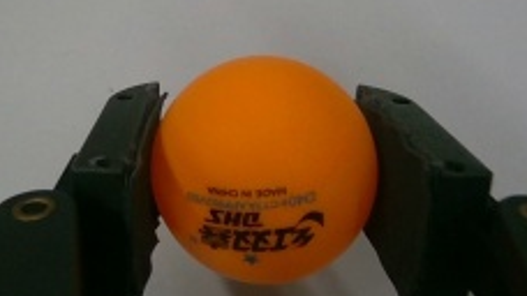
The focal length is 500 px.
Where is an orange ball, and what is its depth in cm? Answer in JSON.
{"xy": [264, 163], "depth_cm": 6.2}
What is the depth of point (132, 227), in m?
0.07
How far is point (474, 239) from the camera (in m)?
0.07
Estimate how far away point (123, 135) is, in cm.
7.7
